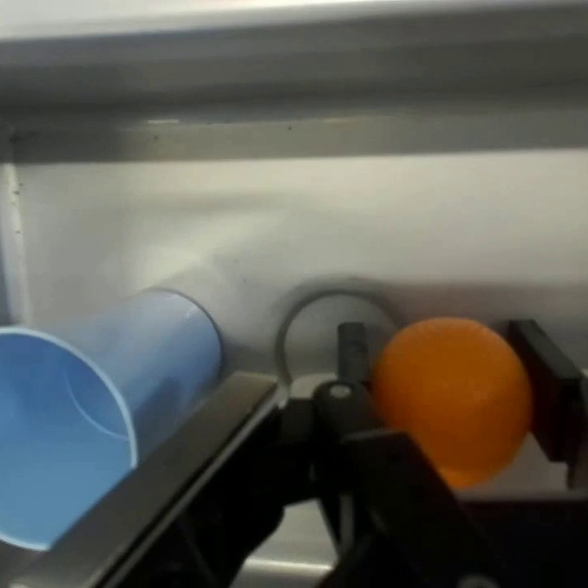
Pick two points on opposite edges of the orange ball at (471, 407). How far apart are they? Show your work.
Real size ~ 4.0 cm
Endpoints: (396, 333), (517, 452)
Size in pixels = sqrt((517 - 396)**2 + (452 - 333)**2) = 170 px
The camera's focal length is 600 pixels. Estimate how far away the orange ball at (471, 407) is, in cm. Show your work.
Distance = focal length * real size / size in pixels = 600 * 4.0 / 170 = 14.1 cm
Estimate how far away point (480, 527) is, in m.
0.084
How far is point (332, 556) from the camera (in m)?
0.185
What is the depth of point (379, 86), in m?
0.149
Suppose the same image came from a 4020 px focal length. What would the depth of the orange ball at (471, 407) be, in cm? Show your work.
Distance = focal length * real size / size in pixels = 4020 * 4.0 / 170 = 94.6 cm
